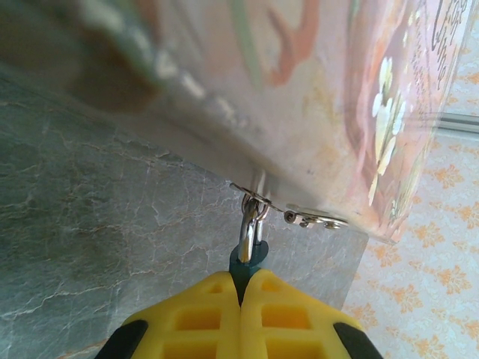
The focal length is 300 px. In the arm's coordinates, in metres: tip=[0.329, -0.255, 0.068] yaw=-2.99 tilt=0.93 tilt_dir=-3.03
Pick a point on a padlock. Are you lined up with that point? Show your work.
Padlock: pixel (248, 263)
Spot straight below the gripper: (132, 226)
Error right in the image ≈ 0.002 m
Error up in the image ≈ 0.009 m, after correcting for the viewing angle (in raw pixels, the point is below the landing spot)
Image right, in the arm's axes = (cos(yaw), sin(yaw)) = (cos(-2.99), sin(-2.99)) = (-0.989, -0.151)
Image up, in the arm's axes = (-sin(yaw), cos(yaw)) = (0.151, -0.989)
Move = error right × image right + error up × image up = 0.002 × (-0.989, -0.151) + 0.009 × (0.151, -0.989) = (-0.001, -0.009) m
Goal = tip + move = (0.329, -0.255) + (-0.001, -0.009) = (0.328, -0.264) m
Distance to move = √((-0.001)² + (-0.009)²) = 0.009 m
Lined up (within 0.02 m)? 0.009 < 0.02, so yes
